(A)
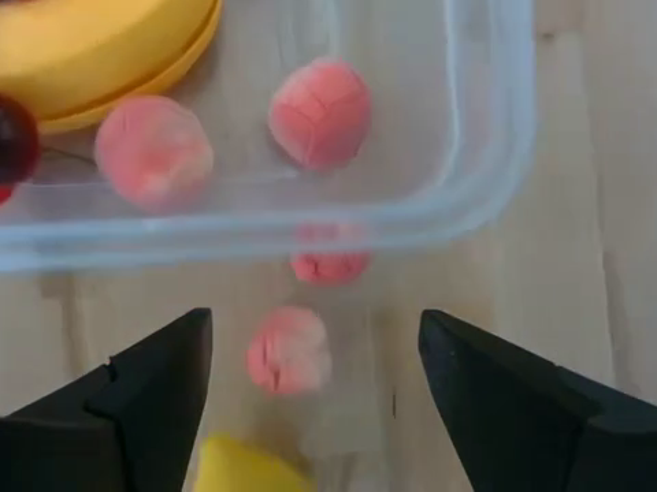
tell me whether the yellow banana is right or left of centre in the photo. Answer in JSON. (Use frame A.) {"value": "left"}
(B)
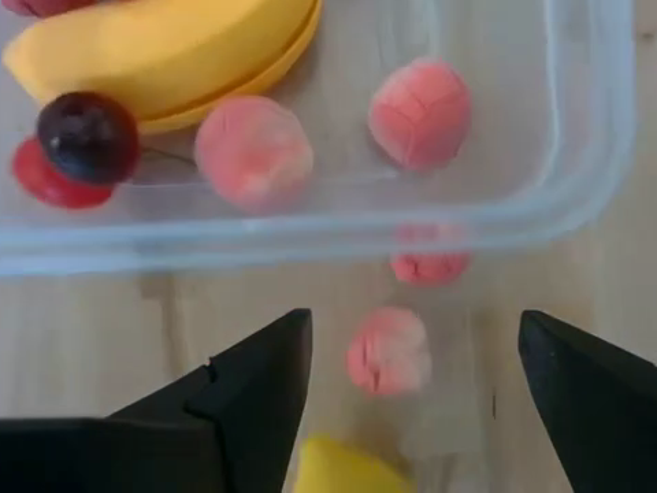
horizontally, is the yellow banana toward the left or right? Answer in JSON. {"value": "left"}
